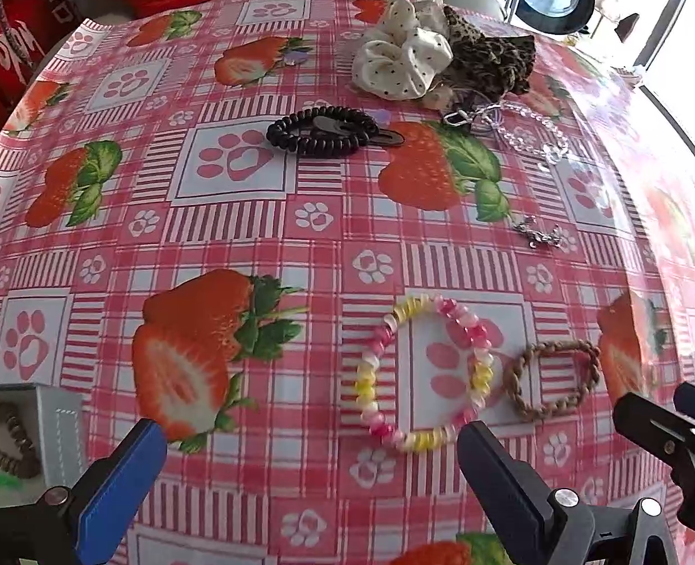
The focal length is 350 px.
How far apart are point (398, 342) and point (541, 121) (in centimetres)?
23.4

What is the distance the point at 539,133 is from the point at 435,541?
0.286 metres

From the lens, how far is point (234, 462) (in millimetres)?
131

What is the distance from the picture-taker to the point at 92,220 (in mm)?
176

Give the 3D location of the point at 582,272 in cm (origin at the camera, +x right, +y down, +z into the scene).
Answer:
(14.9, -1.1, 18.4)

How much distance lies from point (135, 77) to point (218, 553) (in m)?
0.373

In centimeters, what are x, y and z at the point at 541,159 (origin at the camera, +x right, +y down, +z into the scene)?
(14.5, -9.4, 22.0)

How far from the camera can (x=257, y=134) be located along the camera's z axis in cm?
20.5

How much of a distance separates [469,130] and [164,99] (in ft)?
0.762

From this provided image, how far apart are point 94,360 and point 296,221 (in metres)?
0.131

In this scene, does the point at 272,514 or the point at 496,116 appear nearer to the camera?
the point at 272,514

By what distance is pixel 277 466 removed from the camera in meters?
0.132

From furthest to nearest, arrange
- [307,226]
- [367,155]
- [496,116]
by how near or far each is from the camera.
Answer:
1. [496,116]
2. [367,155]
3. [307,226]

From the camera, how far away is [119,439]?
12.9cm

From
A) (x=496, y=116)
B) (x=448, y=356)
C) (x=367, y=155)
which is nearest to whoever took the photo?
(x=448, y=356)

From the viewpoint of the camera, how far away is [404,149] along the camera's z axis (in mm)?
207

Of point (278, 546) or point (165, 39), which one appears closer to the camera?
point (278, 546)

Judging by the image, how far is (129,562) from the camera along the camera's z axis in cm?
10.3

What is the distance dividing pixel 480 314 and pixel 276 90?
20.5 centimetres

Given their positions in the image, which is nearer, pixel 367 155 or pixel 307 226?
pixel 307 226

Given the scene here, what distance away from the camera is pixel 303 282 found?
166 millimetres

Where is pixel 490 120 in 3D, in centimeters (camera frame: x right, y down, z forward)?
(10.6, -11.9, 22.0)

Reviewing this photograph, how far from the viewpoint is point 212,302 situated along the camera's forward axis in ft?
0.523
